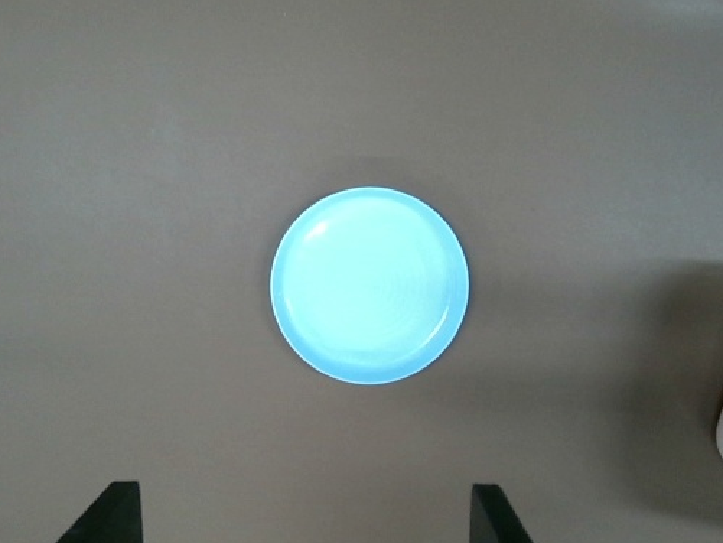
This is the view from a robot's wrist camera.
The gripper-frame move from the fingertips to the light blue plate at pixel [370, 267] is 3.8 centimeters right, 6.3 centimeters up and 37.9 centimeters forward.
